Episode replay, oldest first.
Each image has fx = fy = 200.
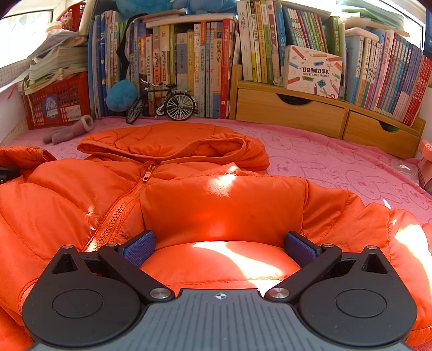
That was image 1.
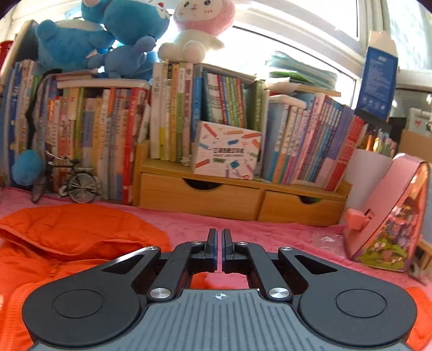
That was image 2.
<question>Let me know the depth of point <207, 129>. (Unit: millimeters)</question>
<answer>About 335mm from the camera.</answer>
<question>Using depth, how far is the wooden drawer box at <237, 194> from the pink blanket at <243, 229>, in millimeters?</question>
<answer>It's about 75mm.</answer>
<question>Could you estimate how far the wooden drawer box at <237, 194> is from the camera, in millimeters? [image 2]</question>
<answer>385mm or so.</answer>
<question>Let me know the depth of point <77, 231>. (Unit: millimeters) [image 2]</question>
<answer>I'd say 208mm.</answer>
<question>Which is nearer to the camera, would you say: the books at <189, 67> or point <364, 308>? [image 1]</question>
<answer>Point <364, 308> is closest.</answer>
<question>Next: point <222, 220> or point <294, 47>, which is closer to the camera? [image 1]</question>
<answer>Should be point <222, 220>.</answer>
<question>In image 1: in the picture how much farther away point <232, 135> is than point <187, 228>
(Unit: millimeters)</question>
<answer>Approximately 90mm.</answer>
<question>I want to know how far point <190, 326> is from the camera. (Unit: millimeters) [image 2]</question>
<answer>Somewhere near 43mm.</answer>
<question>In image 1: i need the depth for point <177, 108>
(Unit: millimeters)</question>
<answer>420mm.</answer>
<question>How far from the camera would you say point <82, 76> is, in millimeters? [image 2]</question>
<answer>I'd estimate 283mm.</answer>
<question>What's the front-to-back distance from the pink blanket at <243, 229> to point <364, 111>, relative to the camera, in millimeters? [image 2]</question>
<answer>Looks like 62mm.</answer>
